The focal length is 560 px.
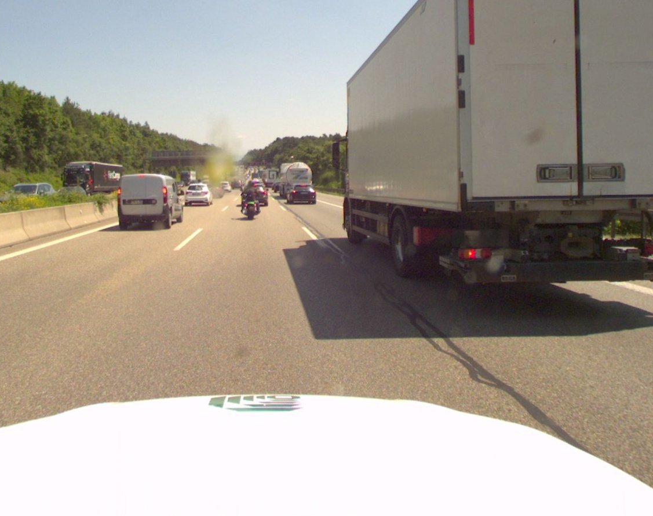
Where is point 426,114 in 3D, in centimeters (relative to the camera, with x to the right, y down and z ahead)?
(125, -181, 724)

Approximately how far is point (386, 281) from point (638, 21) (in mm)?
4558

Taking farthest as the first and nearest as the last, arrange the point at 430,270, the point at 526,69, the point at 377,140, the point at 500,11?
the point at 377,140 → the point at 430,270 → the point at 526,69 → the point at 500,11

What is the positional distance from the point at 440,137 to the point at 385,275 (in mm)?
3121

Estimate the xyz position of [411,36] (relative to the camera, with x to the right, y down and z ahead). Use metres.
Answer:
(1.17, -3.08, 7.81)

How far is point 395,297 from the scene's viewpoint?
7.65 m

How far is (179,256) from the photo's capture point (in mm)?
11610

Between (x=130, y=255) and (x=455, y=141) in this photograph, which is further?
(x=130, y=255)

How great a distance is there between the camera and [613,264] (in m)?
6.55

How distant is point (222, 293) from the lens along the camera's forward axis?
777 cm

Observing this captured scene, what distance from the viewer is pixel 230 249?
12.9 m

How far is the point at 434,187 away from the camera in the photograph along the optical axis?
7.21 meters

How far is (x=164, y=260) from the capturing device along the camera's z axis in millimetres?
10923

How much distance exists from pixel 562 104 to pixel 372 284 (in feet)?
12.0

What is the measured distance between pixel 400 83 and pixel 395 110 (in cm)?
45

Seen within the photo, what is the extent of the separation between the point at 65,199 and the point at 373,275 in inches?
646

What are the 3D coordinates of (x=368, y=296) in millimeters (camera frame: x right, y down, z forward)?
(506, 474, 7644)

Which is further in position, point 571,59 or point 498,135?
point 571,59

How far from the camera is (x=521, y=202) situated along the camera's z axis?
6087 mm

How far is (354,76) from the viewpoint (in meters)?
12.1

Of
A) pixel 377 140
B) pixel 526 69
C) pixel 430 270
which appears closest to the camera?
pixel 526 69

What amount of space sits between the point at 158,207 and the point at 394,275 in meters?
10.7

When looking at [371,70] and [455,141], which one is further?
[371,70]
